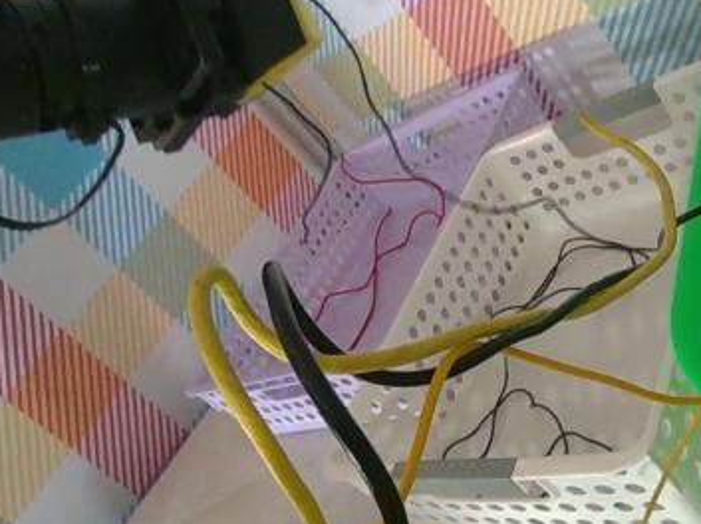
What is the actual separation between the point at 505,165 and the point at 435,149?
211 mm

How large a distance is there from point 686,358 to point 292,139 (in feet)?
2.486

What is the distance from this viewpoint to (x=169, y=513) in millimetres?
727

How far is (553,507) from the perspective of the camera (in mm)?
357

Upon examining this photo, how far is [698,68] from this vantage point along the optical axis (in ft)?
1.539

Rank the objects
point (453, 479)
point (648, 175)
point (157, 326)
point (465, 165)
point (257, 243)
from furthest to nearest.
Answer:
point (257, 243)
point (157, 326)
point (465, 165)
point (648, 175)
point (453, 479)

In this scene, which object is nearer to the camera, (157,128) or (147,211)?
(157,128)

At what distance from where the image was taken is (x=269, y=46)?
364 mm

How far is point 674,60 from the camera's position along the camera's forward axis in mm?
650

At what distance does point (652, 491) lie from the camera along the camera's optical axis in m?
0.313

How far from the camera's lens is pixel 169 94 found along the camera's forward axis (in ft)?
1.154

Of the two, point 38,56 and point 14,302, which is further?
point 14,302

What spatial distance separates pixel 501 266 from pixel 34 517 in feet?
1.752

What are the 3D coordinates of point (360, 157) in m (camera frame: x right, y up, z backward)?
(0.012, 0.112, -0.842)

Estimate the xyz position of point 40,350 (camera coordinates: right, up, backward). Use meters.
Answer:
(-0.313, -0.090, -0.802)

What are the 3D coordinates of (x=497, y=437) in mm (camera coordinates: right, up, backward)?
(92, -109, -479)

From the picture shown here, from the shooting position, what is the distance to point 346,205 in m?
0.846

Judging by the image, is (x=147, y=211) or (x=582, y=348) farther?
(x=147, y=211)

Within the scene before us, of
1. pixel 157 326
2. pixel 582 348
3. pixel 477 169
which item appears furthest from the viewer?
pixel 157 326

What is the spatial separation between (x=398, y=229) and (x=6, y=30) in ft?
1.790

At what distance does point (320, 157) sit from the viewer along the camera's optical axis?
1.008 metres

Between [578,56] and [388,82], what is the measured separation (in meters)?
0.234

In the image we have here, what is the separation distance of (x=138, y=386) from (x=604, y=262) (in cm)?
53.5
